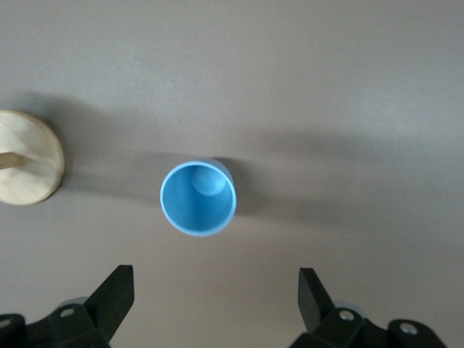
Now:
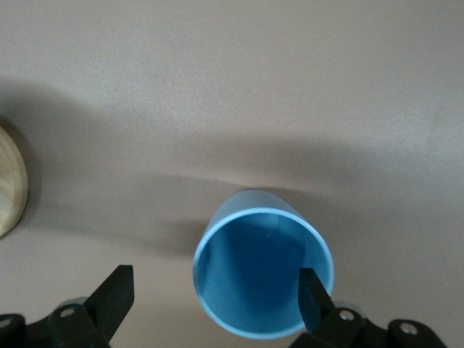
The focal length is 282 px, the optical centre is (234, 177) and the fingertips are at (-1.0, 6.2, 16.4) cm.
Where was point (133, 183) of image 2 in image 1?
[131, 158]
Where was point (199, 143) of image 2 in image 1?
[172, 130]
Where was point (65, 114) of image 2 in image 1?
[85, 115]
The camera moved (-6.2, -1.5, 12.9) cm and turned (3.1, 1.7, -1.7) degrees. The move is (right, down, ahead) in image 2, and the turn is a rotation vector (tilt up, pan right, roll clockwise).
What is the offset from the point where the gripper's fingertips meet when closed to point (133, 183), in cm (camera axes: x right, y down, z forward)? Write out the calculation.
Same point in image 1: (131, 158)
Lens distortion: small, but the parallax is too slight for a reliable depth
Estimated depth ≈ 24.9 cm
Right of the camera = (x - centre x) * depth / focal length = (133 - 234) * 24.9 / 282 = -8.9 cm
Down from the camera = (y - centre y) * depth / focal length = (183 - 177) * 24.9 / 282 = 0.5 cm
Offset = (right, down, depth) - fingertips = (-8.9, 0.5, 24.9) - (-1.0, 6.2, 16.4) = (-7.9, -5.7, 8.5) cm
Between the fingers? no
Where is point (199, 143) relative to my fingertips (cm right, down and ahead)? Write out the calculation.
Same point in image 1: (172, 130)
Lens distortion: small
Without the rotation = (172, 130) rotated by (-3.1, -1.7, 1.7) degrees = (165, 143)
Disparity in x = 165 - 199 = -34 px
Pixels from centre = 165 - 234 = -69 px
Depth = (focal length * move right - pixels from centre * move ahead) / disparity = (282 * (-6.2) - (-69) * 12.9) / (-34) = (-1748.4 - (-890.1)) / (-34) = -858.3 / (-34) = 25.2 cm
Right of the camera = (x - centre x) * depth / focal length = (199 - 234) * 25.2 / 282 = -3.1 cm
Down from the camera = (y - centre y) * depth / focal length = (143 - 177) * 25.2 / 282 = -3.0 cm
Offset = (right, down, depth) - fingertips = (-3.1, -3.0, 25.2) - (-1.0, 6.2, 16.4) = (-2.1, -9.2, 8.8) cm
Between the fingers? no
